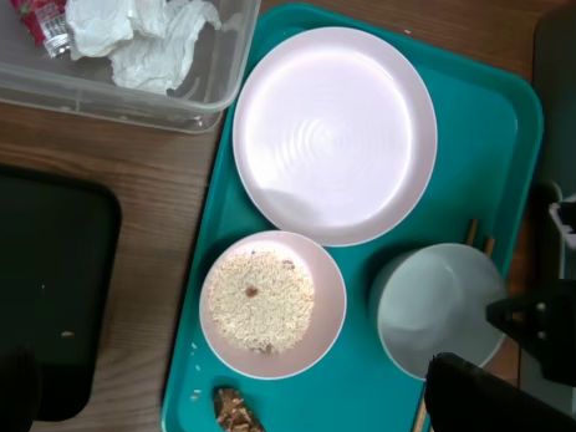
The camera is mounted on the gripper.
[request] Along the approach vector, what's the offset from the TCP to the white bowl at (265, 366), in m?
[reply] 0.181m
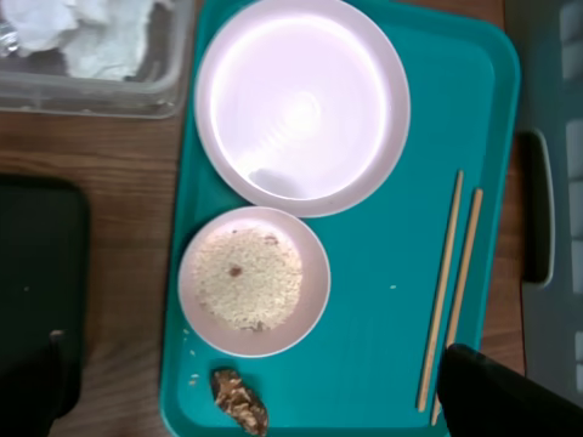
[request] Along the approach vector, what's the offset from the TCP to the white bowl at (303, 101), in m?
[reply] 0.286m
